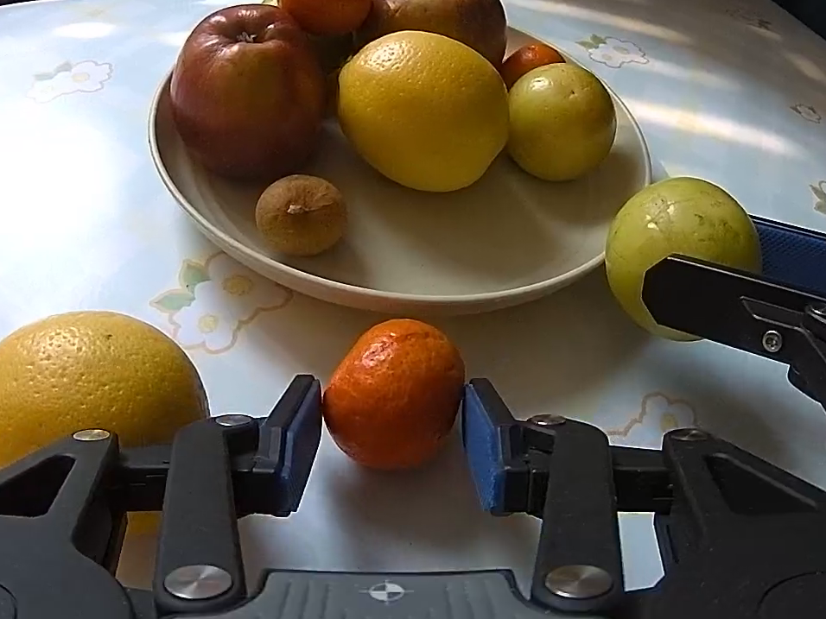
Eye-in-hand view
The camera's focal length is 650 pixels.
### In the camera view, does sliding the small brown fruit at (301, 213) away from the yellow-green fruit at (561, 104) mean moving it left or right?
Left

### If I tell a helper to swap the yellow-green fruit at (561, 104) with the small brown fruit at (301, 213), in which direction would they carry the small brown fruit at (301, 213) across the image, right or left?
Right

